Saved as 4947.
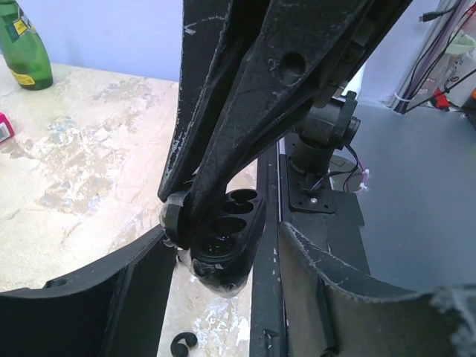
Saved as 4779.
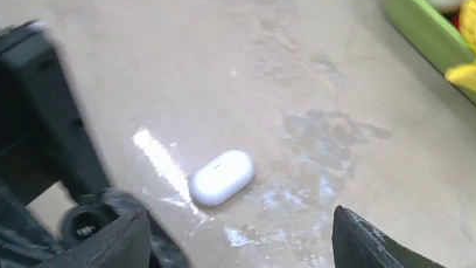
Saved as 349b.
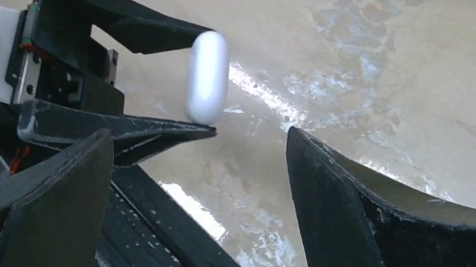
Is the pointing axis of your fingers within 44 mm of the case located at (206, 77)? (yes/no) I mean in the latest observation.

no

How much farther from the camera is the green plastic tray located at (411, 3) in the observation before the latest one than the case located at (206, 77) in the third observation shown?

220 mm

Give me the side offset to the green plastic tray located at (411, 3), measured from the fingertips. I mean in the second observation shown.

right by 171 mm

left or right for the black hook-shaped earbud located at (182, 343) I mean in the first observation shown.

left

